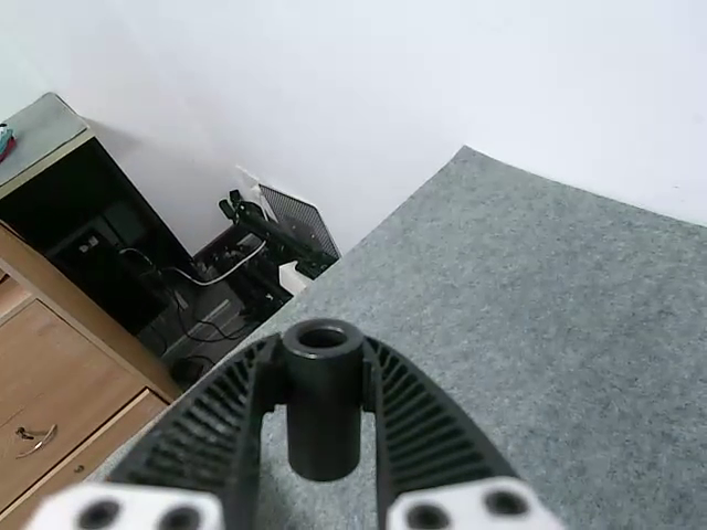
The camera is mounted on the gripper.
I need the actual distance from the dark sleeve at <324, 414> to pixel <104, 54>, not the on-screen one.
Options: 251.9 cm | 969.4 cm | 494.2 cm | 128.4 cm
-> 128.4 cm
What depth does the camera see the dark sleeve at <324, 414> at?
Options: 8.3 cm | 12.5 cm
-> 12.5 cm
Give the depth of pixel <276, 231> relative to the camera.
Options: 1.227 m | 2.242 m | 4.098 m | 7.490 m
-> 1.227 m
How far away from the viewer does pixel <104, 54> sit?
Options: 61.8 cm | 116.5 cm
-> 116.5 cm
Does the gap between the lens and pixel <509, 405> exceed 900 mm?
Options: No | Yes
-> No
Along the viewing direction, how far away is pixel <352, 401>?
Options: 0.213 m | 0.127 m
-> 0.127 m
